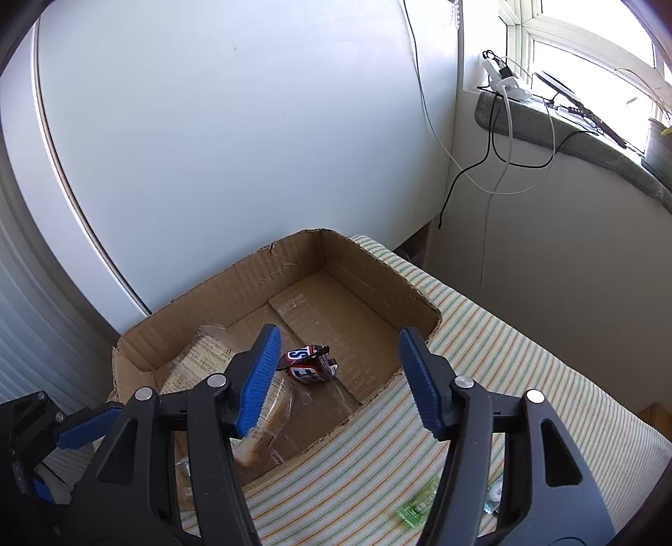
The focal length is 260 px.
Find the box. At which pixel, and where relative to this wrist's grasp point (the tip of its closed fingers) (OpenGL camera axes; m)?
[378, 277], offset (0.037, 0.025, -0.109)

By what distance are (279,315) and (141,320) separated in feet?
0.492

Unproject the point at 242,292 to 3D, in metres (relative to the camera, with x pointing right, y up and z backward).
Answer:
(-0.097, -0.027, -0.254)

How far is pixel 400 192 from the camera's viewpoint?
0.433 meters

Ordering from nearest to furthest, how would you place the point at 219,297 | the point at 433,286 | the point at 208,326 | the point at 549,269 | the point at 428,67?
1. the point at 208,326
2. the point at 219,297
3. the point at 433,286
4. the point at 428,67
5. the point at 549,269

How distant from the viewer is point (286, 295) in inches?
10.99

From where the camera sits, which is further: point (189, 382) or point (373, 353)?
point (373, 353)

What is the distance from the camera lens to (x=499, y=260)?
0.502 meters

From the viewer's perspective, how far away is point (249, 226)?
0.263 meters

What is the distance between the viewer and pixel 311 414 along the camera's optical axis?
0.188 meters

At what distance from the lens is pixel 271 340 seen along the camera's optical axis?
10.5cm

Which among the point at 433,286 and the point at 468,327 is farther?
the point at 433,286

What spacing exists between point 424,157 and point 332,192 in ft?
0.747

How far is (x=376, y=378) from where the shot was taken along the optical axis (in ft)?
0.688

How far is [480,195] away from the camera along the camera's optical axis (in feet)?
1.549

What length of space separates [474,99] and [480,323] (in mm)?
443

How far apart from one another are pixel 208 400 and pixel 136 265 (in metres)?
0.193

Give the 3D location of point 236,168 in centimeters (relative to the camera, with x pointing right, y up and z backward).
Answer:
(-9.5, 9.1, -21.9)
